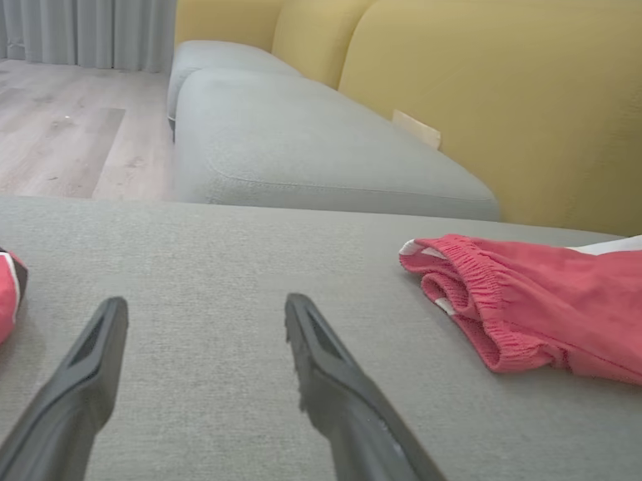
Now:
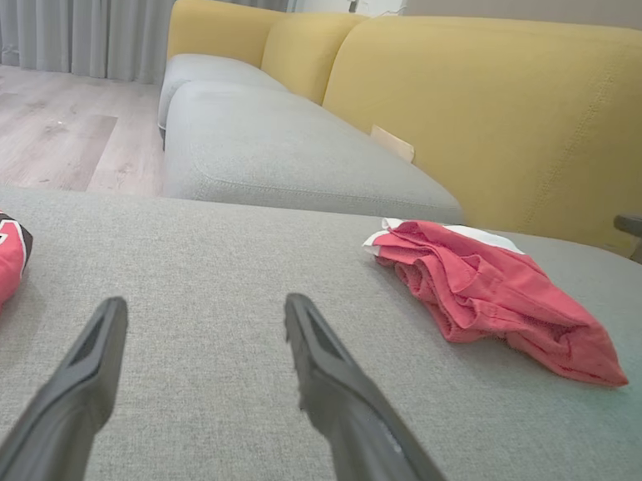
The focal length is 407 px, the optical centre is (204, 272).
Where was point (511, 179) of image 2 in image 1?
[551, 167]
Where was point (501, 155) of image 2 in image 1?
[540, 141]
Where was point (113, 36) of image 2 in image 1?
[118, 25]
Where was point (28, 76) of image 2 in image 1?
[35, 69]
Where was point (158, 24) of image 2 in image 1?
[164, 11]
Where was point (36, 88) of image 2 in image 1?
[42, 82]
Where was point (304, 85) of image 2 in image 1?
[319, 70]
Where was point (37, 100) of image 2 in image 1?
[44, 94]
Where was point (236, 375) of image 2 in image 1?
[270, 432]
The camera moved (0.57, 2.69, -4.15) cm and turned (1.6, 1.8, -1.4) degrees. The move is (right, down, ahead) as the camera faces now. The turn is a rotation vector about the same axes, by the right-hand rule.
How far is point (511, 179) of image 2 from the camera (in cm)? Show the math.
Match in image 1: (551, 167)
Lens distortion: too large to triangulate
Depth ≈ 73.6 cm
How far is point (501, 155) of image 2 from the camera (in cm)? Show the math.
Match in image 1: (540, 141)
Lens distortion: too large to triangulate
Depth ≈ 76.1 cm
